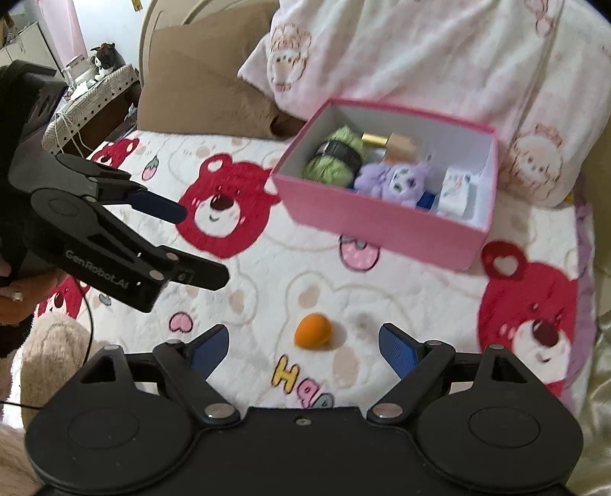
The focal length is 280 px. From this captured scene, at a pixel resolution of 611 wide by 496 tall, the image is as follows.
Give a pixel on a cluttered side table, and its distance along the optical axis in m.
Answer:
(88,88), 0.971 m

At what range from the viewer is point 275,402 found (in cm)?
31.8

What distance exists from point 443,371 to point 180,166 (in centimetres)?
67.9

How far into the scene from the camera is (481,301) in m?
0.319

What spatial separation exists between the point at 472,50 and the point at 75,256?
501mm

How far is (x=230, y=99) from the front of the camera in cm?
54.4

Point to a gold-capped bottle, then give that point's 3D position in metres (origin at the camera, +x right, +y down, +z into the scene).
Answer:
(393,143), at (0.143, -0.188, 0.402)

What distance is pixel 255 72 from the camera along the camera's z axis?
47.9 cm

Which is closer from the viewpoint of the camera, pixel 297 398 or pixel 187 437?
pixel 187 437

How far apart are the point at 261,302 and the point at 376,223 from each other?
0.190 meters

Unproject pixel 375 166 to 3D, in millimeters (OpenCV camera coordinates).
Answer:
(111, -148, 405)

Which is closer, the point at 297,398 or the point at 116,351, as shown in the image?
the point at 116,351

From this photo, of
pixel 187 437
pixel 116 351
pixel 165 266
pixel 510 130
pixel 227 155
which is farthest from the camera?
pixel 227 155

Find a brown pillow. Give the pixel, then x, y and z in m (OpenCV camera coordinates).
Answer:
(206, 99), at (-0.230, -0.393, 0.573)

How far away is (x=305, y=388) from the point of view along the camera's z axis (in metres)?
0.323

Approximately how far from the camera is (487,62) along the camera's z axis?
0.270 m

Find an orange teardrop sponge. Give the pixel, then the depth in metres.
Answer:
(313, 330), 0.333 metres

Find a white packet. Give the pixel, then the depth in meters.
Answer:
[456, 189], 0.385 meters

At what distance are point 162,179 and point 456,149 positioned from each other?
62.1cm

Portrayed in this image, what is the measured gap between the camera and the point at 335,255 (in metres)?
0.410

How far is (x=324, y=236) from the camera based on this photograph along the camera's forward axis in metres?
0.429

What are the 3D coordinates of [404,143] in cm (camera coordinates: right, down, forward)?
(15.9, -18.8, 39.6)

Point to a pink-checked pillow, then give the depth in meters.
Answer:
(439, 53), 0.306 meters
